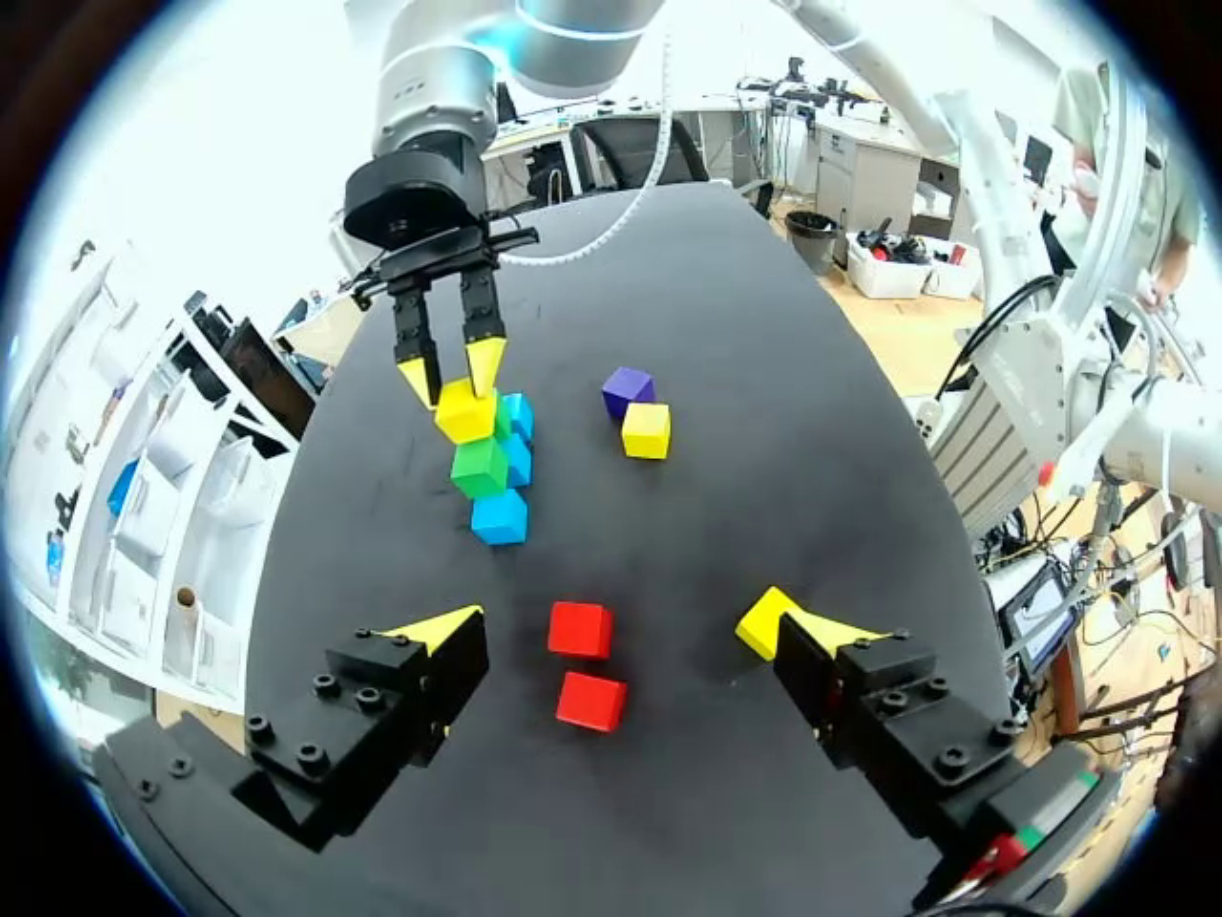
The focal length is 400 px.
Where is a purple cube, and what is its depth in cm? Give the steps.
Position in the image: (631, 386)
Edges: (605, 404), (651, 375)
Size in the image = sqrt((651 - 605)**2 + (404 - 375)**2) = 54 px
Real size ~ 4.3 cm
Depth = focal length * real size / size in the image = 400 * 4.3 / 54 = 31.9 cm
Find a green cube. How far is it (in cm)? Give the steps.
Position in the image: (482, 463)
Edges: (479, 440), (479, 497)
Size in the image = 497 - 440 = 57 px
Real size ~ 3.9 cm
Depth = focal length * real size / size in the image = 400 * 3.9 / 57 = 27.4 cm
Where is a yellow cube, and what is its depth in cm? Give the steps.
Position in the image: (646, 421)
Edges: (645, 404), (645, 457)
Size in the image = 457 - 404 = 53 px
Real size ~ 4.0 cm
Depth = focal length * real size / size in the image = 400 * 4.0 / 53 = 30.2 cm
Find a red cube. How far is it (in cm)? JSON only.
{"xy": [592, 702], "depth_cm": 19.2}
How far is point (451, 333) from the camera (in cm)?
45.7
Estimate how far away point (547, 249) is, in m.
0.55
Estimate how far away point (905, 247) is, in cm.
139.4
